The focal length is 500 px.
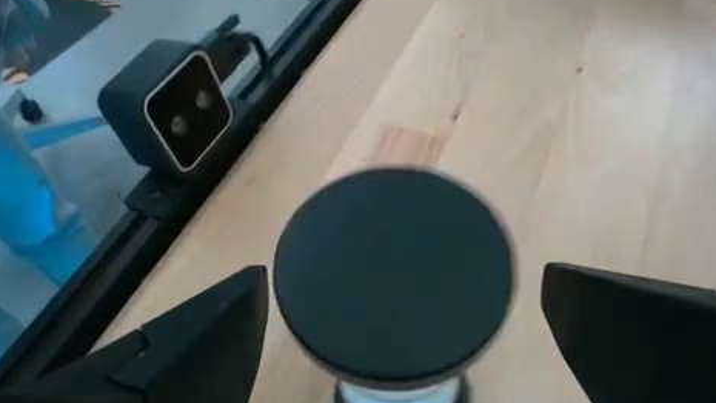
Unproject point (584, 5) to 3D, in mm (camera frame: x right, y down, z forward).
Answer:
(138, -119, 300)

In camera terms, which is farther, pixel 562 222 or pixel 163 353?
pixel 562 222

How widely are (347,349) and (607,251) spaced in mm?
153

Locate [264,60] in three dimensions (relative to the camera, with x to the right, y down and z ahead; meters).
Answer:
(-0.053, -0.080, 0.285)

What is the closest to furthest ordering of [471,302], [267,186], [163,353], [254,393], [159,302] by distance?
[163,353] → [471,302] → [254,393] → [159,302] → [267,186]

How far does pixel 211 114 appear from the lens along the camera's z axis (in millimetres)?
237

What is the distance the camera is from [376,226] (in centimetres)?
10.2

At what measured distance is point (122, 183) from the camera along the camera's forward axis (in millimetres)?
1363

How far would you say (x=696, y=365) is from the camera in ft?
0.21

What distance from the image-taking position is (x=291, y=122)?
266mm

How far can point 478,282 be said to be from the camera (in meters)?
0.09

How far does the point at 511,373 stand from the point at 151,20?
198.1cm

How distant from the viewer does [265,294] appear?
107 millimetres

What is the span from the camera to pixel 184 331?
0.07m

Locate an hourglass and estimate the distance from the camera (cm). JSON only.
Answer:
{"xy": [396, 314], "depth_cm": 9.0}

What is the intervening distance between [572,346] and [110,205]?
4.631ft

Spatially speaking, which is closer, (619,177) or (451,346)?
(451,346)

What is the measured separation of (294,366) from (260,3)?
73.12 inches
